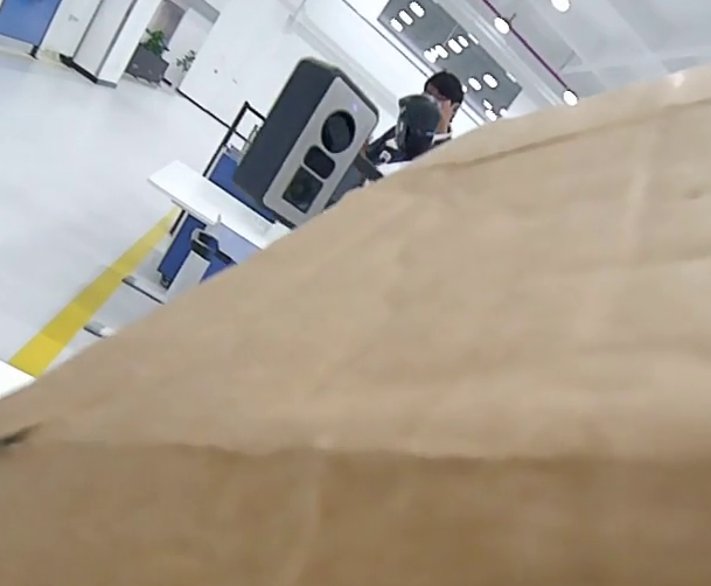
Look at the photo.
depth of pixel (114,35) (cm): 656
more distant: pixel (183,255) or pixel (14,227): pixel (183,255)
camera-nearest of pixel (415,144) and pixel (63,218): pixel (415,144)
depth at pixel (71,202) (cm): 356
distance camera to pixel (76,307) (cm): 249
